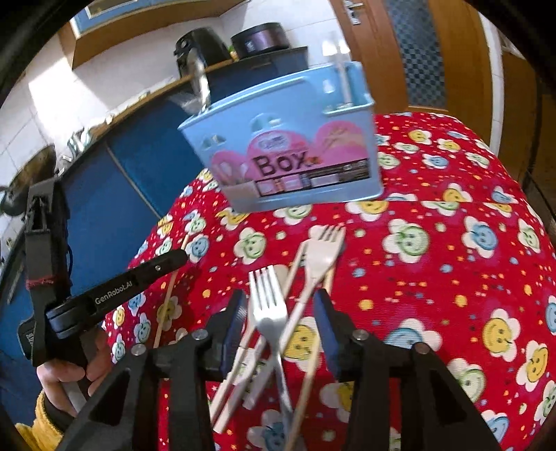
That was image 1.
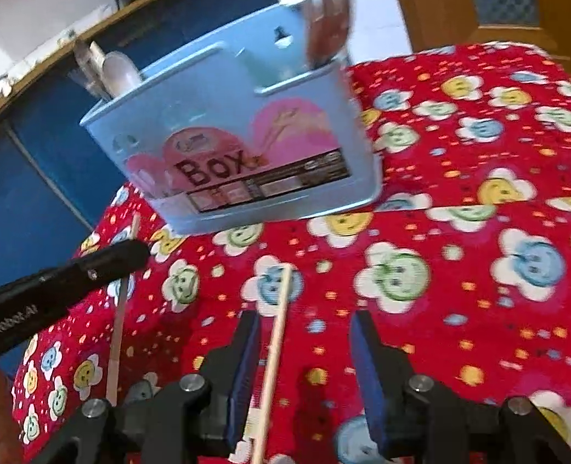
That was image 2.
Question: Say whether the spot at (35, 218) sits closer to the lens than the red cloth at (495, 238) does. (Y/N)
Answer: N

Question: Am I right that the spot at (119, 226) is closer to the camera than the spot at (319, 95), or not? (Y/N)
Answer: N

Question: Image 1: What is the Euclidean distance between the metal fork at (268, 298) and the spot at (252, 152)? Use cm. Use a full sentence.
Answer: As the crow flies, the metal fork at (268, 298) to the spot at (252, 152) is 13 cm.

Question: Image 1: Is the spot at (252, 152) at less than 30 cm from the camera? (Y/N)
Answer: Y

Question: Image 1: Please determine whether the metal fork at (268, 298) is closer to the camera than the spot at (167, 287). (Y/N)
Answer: Y

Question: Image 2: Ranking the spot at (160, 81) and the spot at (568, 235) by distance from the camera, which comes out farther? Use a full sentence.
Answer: Between the spot at (160, 81) and the spot at (568, 235), the one lying at greater depth is the spot at (160, 81).

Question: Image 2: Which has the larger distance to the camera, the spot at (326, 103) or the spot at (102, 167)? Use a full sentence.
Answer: Between the spot at (102, 167) and the spot at (326, 103), the one that lies farther from the camera is the spot at (102, 167).

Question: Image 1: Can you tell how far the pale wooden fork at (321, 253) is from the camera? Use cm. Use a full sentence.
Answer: The camera is separated from the pale wooden fork at (321, 253) by 17 cm.

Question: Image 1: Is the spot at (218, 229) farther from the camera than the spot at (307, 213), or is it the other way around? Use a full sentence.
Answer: Of the spot at (218, 229) and the spot at (307, 213), the one sitting further away is the spot at (218, 229).

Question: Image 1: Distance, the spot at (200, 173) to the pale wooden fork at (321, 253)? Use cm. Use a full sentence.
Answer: A string stretched from the spot at (200, 173) to the pale wooden fork at (321, 253) would measure 38 cm.

